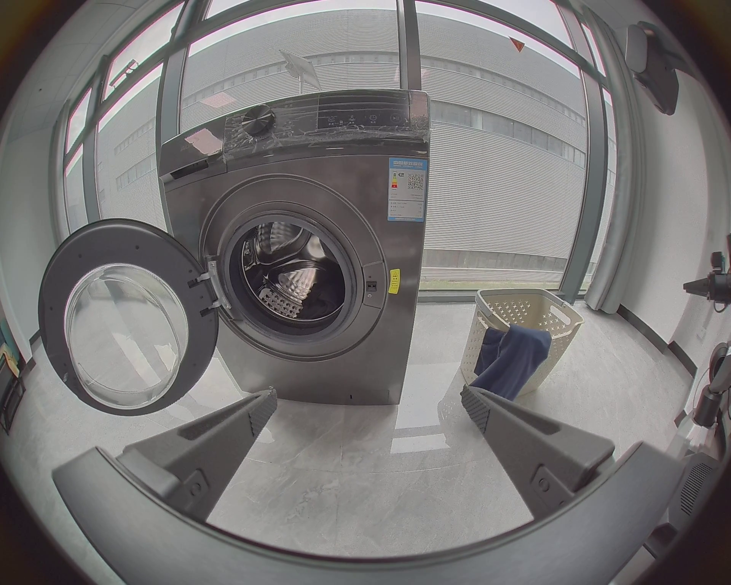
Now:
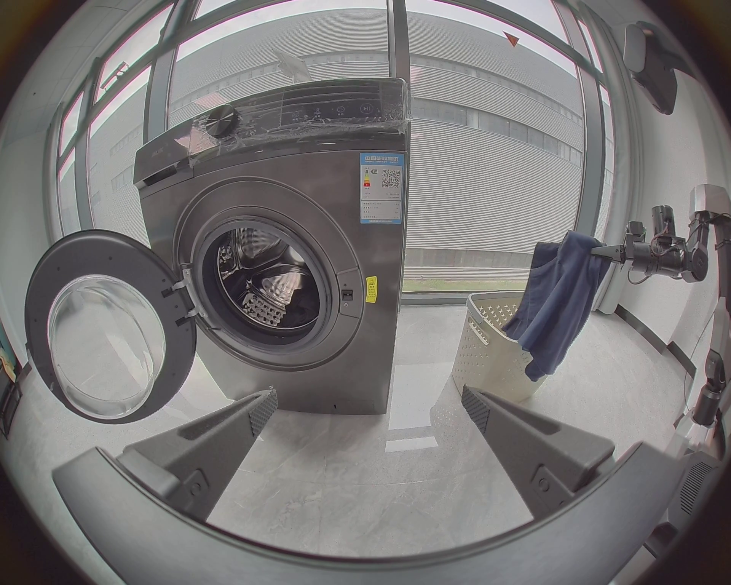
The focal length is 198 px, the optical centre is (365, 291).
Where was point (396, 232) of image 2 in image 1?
[418, 229]
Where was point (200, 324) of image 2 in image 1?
[222, 315]
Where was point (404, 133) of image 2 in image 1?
[428, 142]
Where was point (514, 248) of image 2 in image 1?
[518, 249]
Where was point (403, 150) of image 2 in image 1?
[426, 157]
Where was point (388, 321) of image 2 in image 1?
[407, 313]
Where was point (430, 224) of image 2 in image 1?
[436, 223]
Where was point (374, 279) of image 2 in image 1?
[397, 271]
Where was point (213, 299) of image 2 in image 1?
[237, 291]
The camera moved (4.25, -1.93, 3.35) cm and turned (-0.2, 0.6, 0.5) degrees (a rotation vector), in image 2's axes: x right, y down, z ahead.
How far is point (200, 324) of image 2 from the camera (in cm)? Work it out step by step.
Same point in image 1: (222, 315)
Lens distortion: too large to triangulate
Depth by eye ~ 43.1 cm
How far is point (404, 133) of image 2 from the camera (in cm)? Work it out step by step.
Same point in image 1: (428, 142)
Lens distortion: too large to triangulate
Depth by eye ~ 24.5 cm
